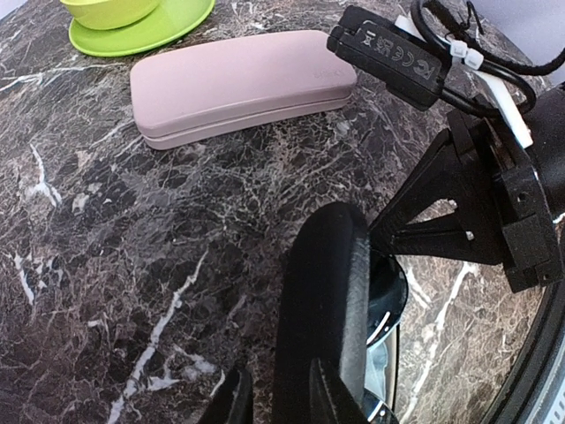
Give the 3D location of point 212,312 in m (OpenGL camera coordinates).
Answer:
(-0.037, -0.059, -0.171)

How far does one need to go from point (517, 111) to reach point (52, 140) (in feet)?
0.961

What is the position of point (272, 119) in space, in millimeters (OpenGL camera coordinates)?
(-2, 67, -212)

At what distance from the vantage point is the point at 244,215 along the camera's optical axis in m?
0.192

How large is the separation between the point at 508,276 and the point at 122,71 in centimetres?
30.3

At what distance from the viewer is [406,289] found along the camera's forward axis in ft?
0.532

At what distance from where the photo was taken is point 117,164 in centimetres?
19.3

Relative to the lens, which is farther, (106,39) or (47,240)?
(106,39)

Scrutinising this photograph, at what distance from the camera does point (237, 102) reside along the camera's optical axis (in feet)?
0.611

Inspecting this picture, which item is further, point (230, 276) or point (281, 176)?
point (281, 176)

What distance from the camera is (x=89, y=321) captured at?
0.516ft

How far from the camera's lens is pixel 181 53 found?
0.194 metres

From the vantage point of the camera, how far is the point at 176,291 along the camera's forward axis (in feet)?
0.563

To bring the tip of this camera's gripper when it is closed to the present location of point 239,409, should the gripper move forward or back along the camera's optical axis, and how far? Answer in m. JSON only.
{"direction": "back", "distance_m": 0.020}

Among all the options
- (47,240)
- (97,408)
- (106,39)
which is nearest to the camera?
(97,408)

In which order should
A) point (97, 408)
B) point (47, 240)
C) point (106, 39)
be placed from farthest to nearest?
point (106, 39), point (47, 240), point (97, 408)

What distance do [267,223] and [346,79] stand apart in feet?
0.389

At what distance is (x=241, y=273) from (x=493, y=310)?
200mm

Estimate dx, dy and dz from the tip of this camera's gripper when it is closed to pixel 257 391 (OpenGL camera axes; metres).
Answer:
(-0.013, -0.051, -0.065)

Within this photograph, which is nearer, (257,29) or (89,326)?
(89,326)

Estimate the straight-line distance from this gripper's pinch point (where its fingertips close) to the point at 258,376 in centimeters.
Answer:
8.2

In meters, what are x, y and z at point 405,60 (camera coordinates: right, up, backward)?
(0.052, 0.060, -0.102)

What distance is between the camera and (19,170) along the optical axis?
0.181 meters

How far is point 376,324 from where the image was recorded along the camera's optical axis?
154 millimetres

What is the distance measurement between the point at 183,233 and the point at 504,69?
0.188 metres

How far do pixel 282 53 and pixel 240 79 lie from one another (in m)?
0.041

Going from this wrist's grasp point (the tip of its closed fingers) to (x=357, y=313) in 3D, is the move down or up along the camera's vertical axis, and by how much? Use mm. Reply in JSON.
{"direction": "up", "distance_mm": 19}
